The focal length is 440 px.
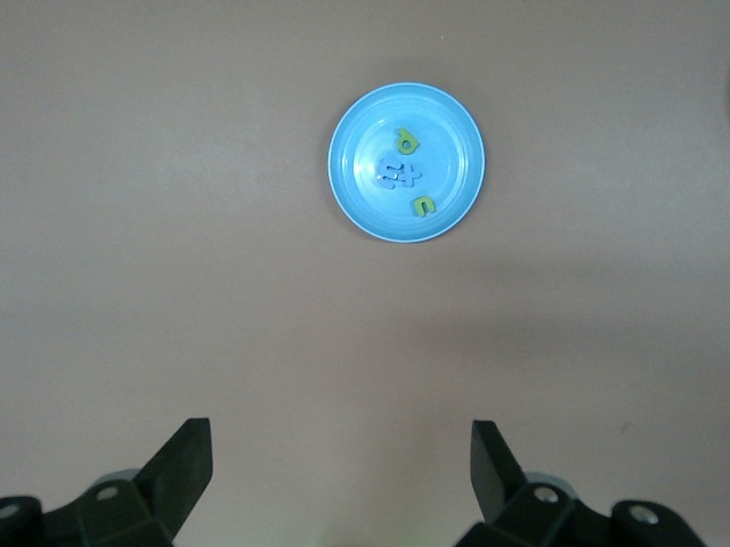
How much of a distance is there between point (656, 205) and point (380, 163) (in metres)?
0.375

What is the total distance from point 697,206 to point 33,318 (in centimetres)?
94.0

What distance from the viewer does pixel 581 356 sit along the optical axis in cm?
62.4

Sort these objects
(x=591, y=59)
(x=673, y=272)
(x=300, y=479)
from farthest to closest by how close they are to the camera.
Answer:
1. (x=300, y=479)
2. (x=673, y=272)
3. (x=591, y=59)

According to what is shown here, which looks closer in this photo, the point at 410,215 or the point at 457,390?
the point at 410,215

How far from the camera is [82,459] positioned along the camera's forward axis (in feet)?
2.193

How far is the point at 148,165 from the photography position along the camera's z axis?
0.596 meters

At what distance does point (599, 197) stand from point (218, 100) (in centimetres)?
52.3

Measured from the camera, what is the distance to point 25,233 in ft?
2.015

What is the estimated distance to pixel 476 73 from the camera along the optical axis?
1.863 ft

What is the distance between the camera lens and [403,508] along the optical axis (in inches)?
26.35

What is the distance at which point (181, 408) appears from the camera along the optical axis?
0.651 meters

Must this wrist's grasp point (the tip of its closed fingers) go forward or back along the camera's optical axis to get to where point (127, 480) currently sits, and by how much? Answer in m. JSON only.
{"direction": "back", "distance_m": 0.053}

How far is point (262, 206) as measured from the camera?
0.601m

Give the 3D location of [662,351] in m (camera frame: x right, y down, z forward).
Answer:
(0.415, 0.104, 0.620)

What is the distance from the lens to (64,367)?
2.115ft

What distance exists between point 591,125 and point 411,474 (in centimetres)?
55.1

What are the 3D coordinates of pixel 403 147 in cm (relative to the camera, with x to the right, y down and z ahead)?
(4.5, -17.1, 57.6)

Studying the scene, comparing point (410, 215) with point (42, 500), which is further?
point (42, 500)

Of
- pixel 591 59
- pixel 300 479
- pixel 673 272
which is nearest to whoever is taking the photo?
pixel 591 59

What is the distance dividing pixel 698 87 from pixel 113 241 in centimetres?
80.6

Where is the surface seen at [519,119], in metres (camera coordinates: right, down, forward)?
(0.197, -0.209, 0.576)

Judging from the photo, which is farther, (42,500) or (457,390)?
(42,500)

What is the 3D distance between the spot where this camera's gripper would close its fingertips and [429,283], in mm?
462

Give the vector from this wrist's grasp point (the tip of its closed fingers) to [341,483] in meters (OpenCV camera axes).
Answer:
(-0.031, 0.248, 0.501)

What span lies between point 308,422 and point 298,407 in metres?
0.027

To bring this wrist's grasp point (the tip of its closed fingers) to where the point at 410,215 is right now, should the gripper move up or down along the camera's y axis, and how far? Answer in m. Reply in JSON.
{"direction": "up", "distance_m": 0.146}
